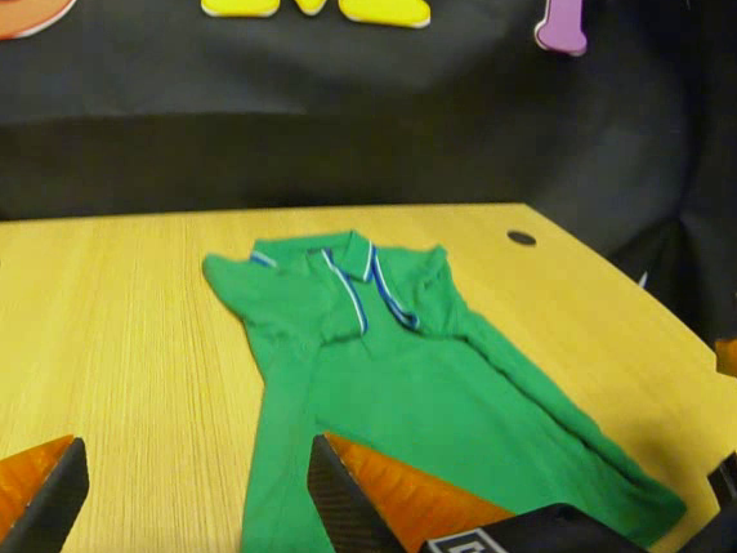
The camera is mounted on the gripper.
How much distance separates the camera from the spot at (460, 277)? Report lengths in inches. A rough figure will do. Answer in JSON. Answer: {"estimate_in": 20}
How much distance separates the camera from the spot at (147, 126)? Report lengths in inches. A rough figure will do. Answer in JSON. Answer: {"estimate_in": 18}
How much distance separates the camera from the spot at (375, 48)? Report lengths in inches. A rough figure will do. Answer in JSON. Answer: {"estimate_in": 21}
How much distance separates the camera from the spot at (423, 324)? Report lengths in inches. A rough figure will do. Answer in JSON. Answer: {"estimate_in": 16}
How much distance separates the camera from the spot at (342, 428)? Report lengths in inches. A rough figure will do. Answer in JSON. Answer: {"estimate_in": 11}
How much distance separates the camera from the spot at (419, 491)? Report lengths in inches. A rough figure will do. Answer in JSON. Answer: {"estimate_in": 4}
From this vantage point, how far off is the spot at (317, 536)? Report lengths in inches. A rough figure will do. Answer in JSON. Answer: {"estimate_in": 8}
